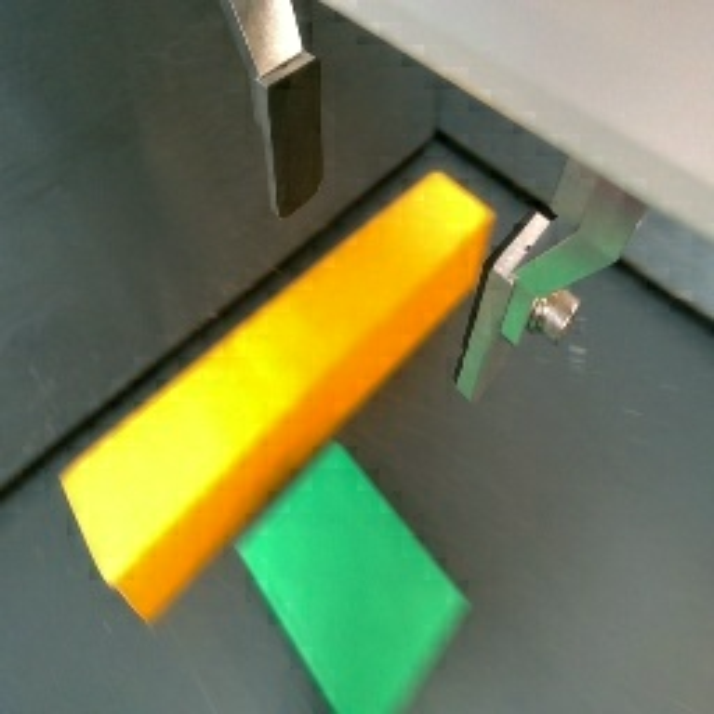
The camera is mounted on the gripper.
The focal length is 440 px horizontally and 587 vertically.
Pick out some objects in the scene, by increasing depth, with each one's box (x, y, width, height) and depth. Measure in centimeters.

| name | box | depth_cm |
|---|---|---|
| green rectangular block | [237, 443, 232, 271] | 13.6 |
| yellow rectangular block | [61, 173, 433, 446] | 14.6 |

